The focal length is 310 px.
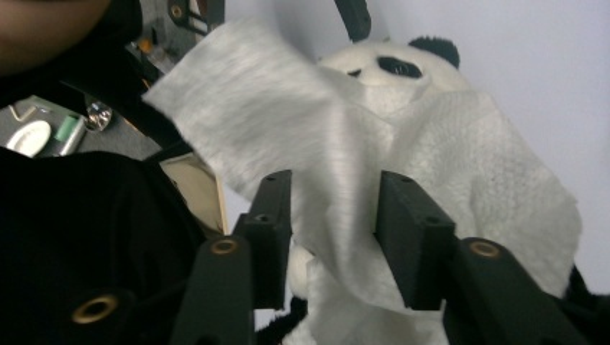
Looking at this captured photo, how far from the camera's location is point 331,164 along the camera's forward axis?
11.3cm

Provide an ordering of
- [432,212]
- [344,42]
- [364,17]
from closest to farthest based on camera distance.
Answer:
[432,212] → [364,17] → [344,42]

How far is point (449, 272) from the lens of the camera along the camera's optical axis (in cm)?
6.8

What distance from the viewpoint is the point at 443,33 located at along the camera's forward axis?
0.28 m

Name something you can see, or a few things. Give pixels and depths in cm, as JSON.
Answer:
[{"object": "white wipe", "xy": [439, 161], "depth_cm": 12.7}]

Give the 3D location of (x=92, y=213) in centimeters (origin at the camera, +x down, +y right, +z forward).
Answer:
(4.4, -23.2, 34.1)

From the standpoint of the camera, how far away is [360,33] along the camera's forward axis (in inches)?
8.04

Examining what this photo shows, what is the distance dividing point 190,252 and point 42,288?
13.4 centimetres

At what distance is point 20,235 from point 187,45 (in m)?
1.16

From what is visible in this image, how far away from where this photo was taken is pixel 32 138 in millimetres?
1358

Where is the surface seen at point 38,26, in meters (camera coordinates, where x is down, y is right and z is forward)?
(-0.143, -0.258, 0.301)

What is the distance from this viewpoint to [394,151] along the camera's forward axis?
125 millimetres

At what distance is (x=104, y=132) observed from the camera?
126.4cm

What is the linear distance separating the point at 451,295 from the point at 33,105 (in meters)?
1.90

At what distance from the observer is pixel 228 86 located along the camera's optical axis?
0.449 feet

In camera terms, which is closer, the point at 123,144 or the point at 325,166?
the point at 325,166

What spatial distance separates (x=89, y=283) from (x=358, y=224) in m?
0.31

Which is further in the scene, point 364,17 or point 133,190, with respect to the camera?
point 133,190
